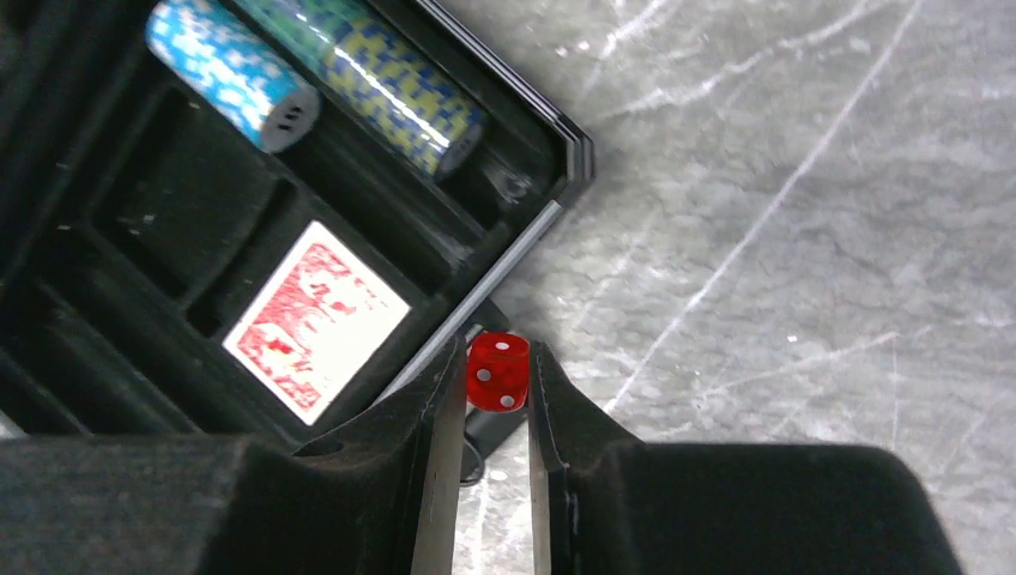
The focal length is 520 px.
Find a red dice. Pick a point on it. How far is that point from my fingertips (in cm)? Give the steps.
Where the fingertips would meet: at (497, 350), depth ~ 14.9 cm
Red dice: at (499, 353), depth ~ 14.6 cm
Ahead = object depth - fingertip depth = 14.6 - 14.9 = -0.3 cm
Right of the fingertips ~ 0.1 cm
Down from the fingertips ~ 0.1 cm
Total distance = sqrt(ahead**2 + right**2 + down**2) = sqrt((-0.3)**2 + 0.1**2 + 0.1**2) = 0.3 cm
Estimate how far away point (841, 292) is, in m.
0.248
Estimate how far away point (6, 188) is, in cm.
25.4
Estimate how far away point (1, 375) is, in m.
0.294
